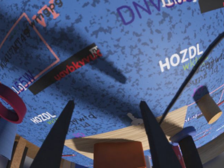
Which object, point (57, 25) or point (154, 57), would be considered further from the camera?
point (154, 57)

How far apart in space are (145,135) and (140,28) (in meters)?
0.245

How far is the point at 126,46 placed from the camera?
122mm

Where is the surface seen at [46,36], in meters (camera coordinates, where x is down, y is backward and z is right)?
(-0.054, -0.106, -0.074)

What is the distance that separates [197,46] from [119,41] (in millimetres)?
113

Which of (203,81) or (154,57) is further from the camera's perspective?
(203,81)

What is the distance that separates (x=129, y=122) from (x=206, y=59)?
7.17 inches

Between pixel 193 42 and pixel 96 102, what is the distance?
168mm

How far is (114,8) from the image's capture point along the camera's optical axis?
9.6 centimetres

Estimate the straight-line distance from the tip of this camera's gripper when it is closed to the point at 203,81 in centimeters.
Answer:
17.8

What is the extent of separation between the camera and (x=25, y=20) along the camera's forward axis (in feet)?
0.294

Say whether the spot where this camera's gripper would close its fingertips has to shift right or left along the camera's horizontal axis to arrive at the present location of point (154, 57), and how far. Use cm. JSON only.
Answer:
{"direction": "right", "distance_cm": 5.9}

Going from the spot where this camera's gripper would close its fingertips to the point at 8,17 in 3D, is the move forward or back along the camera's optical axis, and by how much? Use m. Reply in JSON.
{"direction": "back", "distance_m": 0.057}

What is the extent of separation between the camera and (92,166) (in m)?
0.471

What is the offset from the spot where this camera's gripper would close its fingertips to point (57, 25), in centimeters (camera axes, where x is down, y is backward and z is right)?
(-8.6, 3.7, -5.1)

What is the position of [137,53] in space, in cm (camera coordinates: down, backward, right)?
(-3.6, -12.8, 3.0)

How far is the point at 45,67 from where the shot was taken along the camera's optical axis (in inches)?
5.12

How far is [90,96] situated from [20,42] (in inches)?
4.95

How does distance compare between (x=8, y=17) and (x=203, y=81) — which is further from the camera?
(x=203, y=81)

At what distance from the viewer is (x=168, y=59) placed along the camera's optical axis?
0.135m

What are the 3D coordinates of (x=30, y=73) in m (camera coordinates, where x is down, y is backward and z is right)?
(-0.015, -0.133, -0.115)

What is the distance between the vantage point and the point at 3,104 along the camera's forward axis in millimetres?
171

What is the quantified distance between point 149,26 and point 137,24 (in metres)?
0.014

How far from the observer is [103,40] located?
117 mm

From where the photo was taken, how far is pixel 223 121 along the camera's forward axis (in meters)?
0.329
